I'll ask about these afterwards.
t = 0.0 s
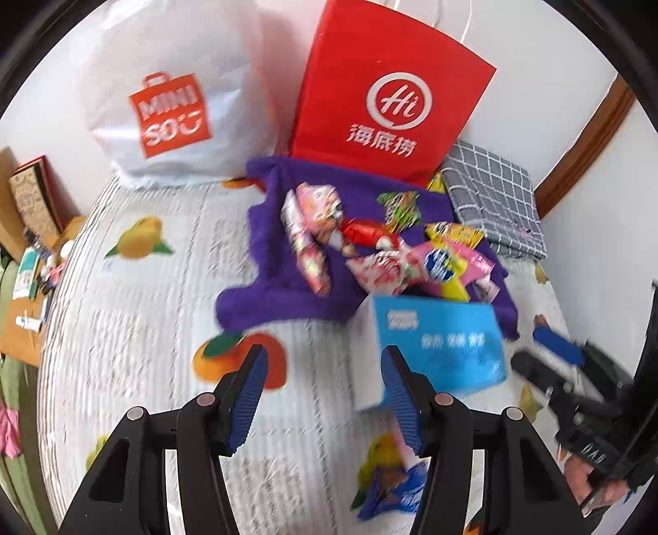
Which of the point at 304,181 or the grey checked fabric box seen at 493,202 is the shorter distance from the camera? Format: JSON {"result": "point at 304,181"}
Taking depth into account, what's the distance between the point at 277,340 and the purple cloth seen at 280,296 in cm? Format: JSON {"result_cm": 4.5}
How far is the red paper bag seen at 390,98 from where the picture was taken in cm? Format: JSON {"result_cm": 23.8}
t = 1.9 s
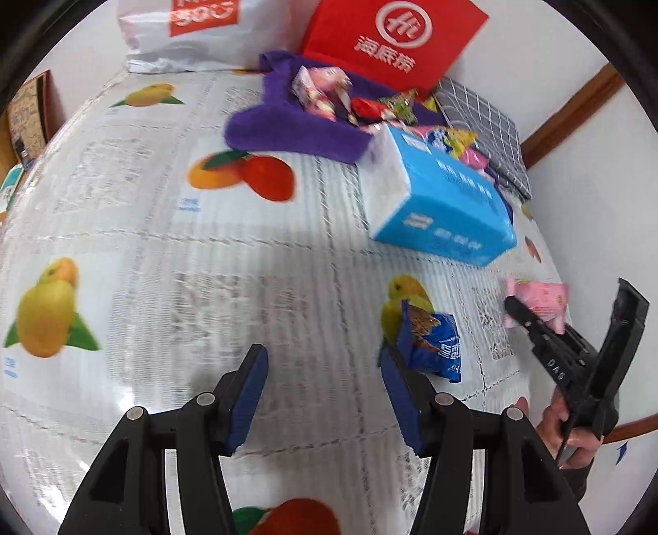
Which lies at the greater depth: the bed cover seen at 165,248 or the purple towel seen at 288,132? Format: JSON {"result": "purple towel"}
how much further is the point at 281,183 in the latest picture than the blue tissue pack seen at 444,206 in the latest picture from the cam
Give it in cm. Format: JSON {"result_cm": 2.3}
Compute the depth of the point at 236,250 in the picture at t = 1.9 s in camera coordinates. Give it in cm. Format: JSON {"result_cm": 14.5}
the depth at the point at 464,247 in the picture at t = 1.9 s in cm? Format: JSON {"result_cm": 20.3}
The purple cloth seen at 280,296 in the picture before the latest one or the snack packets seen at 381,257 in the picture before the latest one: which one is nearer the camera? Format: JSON {"result": "purple cloth"}
